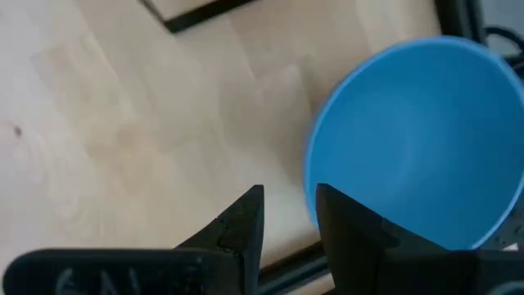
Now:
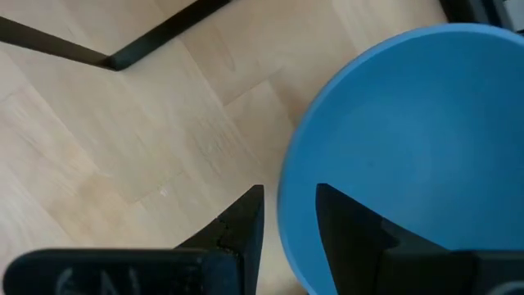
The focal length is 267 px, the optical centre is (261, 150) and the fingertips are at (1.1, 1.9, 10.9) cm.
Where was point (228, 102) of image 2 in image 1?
[260, 78]
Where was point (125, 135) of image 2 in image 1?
[167, 91]
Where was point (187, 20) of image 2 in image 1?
[238, 0]
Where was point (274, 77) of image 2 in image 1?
[302, 63]
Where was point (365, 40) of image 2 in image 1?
[377, 41]
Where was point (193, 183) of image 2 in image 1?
[219, 141]
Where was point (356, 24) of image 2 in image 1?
[372, 28]
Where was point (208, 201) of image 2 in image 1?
[230, 160]
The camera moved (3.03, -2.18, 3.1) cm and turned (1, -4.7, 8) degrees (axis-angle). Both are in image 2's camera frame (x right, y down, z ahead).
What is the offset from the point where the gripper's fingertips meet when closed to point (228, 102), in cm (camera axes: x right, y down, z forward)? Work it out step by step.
Same point in image 1: (260, 78)
Lens distortion: small
Without the rotation = (260, 78) rotated by (-1, 4.7, -8) degrees = (272, 82)
Shift in x = 272 - 228 = 44 px
Pixels from centre = 272 - 261 = 11 px
Depth = (focal length * move right - pixels from centre * move ahead) / shift = (267 * 3.03 - 11 * 3.1) / 44 = (809.01 - 34.1) / 44 = 774.91 / 44 = 17.6 cm
Right of the camera = (x - centre x) * depth / focal length = (228 - 261) * 17.6 / 267 = -2.2 cm
Down from the camera = (y - centre y) * depth / focal length = (102 - 150) * 17.6 / 267 = -3.2 cm
Offset = (right, down, depth) - fingertips = (-2.2, -3.2, 17.6) - (1.1, 1.9, 10.9) = (-3.3, -5.1, 6.7) cm
Is that point where the fingertips would close? no
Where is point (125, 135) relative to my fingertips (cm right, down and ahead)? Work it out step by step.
Same point in image 1: (167, 91)
Lens distortion: small
Without the rotation = (167, 91) rotated by (-1, 4.7, -8) degrees = (184, 109)
Shift in x = 184 - 125 = 59 px
Pixels from centre = 184 - 261 = -77 px
Depth = (focal length * move right - pixels from centre * move ahead) / shift = (267 * 3.03 - (-77) * 3.1) / 59 = (809.01 - (-238.7)) / 59 = 1047.71 / 59 = 17.8 cm
Right of the camera = (x - centre x) * depth / focal length = (125 - 261) * 17.8 / 267 = -9.1 cm
Down from the camera = (y - centre y) * depth / focal length = (135 - 150) * 17.8 / 267 = -1.0 cm
Offset = (right, down, depth) - fingertips = (-9.1, -1.0, 17.8) - (1.1, 1.9, 10.9) = (-10.2, -2.9, 6.9) cm
Is that point where the fingertips would close? no
